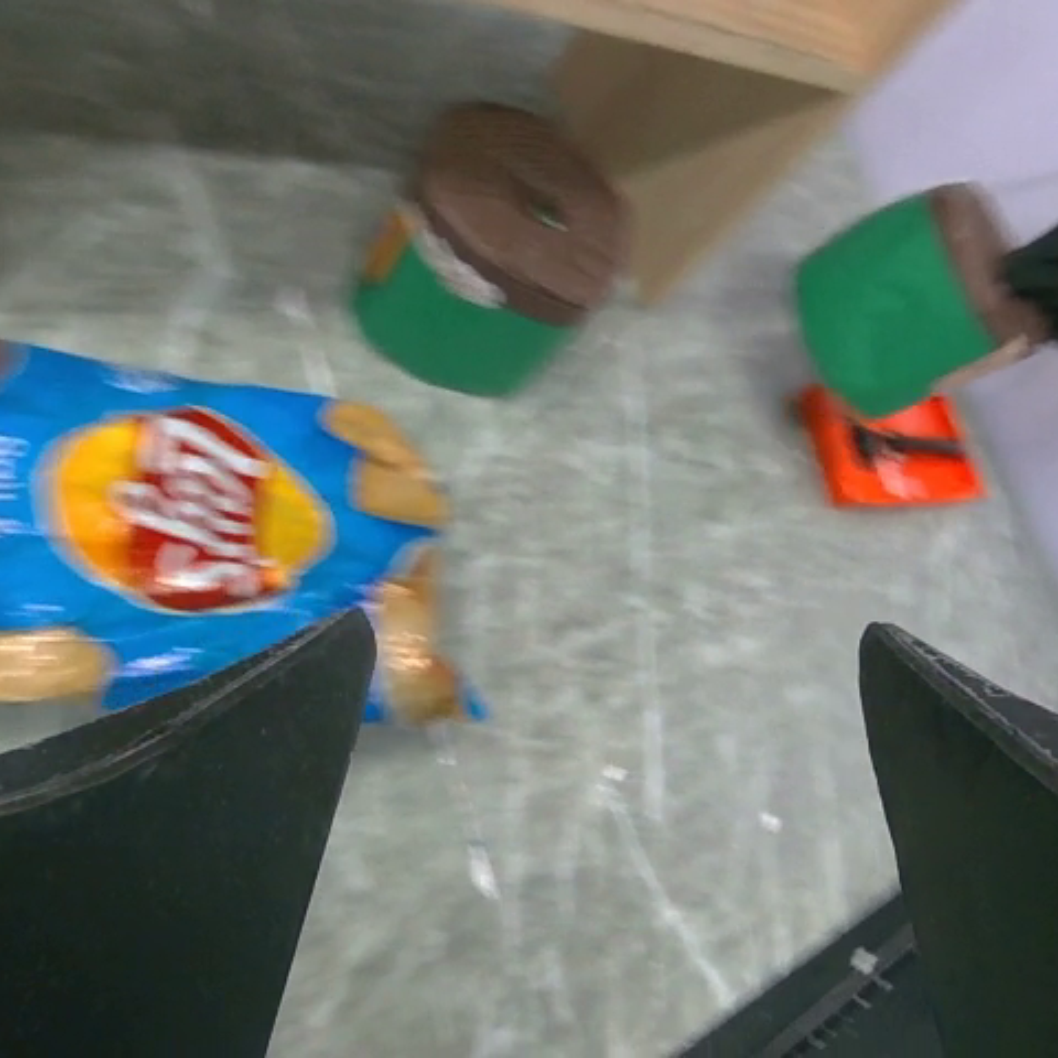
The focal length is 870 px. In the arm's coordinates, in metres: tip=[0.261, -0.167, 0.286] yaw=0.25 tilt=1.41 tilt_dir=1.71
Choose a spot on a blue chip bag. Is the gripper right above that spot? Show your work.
Blue chip bag: pixel (150, 527)
Spot straight below the gripper: (261, 840)
Gap right in the image ~ -0.072 m
Gap up in the image ~ 0.091 m
Image right, in the arm's axes = (cos(yaw), sin(yaw)) = (cos(0.25), sin(0.25)) = (0.969, 0.247)
Image up, in the arm's axes = (-sin(yaw), cos(yaw)) = (-0.247, 0.969)
Move = gap right * image right + gap up * image up = -0.072 * (0.969, 0.247) + 0.091 * (-0.247, 0.969) = (-0.092, 0.070) m
New position = tip + move = (0.261, -0.167) + (-0.092, 0.070) = (0.169, -0.097) m
Length of the move = sqrt((-0.092)**2 + 0.070**2) = 0.116 m
Lined up (within 0.02 m)? 0.116 >= 0.02, so no
